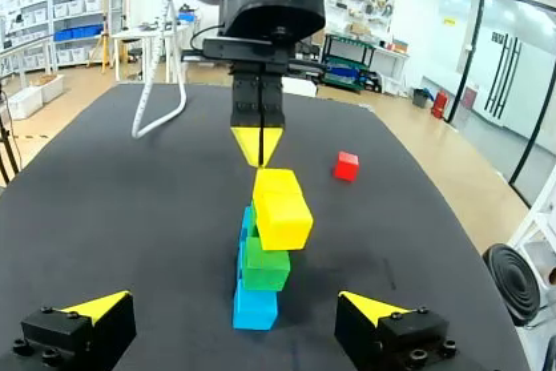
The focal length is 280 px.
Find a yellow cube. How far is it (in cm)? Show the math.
Position in the image: (285, 221)
Edges: (283, 194), (283, 249)
Span in the image = 249 - 194 = 55 px
Physical span ≈ 3.8 cm
Depth = focal length × physical span / span in the image = 280 × 3.8 / 55 = 19.3 cm
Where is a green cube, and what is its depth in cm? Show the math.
Position in the image: (265, 267)
Edges: (242, 263), (289, 263)
Span in the image = 289 - 242 = 47 px
Physical span ≈ 3.2 cm
Depth = focal length × physical span / span in the image = 280 × 3.2 / 47 = 19.1 cm
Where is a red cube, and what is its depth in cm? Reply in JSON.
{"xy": [347, 161], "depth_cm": 37.6}
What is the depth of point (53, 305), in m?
0.190
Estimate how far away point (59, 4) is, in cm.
297.6
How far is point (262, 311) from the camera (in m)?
0.191
